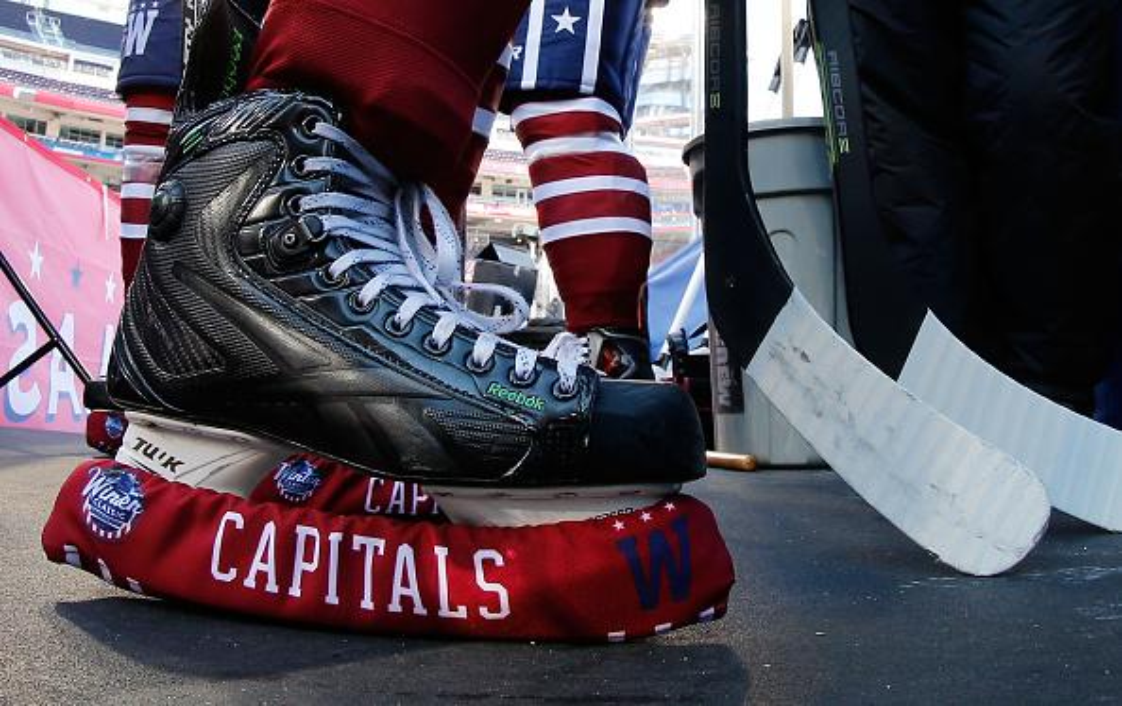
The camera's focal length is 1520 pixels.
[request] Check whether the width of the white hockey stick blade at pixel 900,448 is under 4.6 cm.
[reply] Nope
